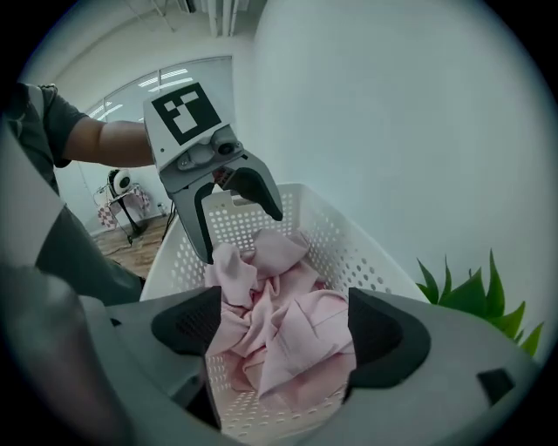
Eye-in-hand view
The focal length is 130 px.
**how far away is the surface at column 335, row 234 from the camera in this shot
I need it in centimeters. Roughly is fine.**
I'd estimate 23 cm.

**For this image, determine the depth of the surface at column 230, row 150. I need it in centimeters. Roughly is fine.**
Maybe 14 cm.

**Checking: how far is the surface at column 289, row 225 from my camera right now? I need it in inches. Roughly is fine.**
Maybe 13 in.

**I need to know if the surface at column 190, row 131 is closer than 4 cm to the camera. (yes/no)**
No.

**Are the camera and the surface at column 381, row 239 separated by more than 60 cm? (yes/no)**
No.

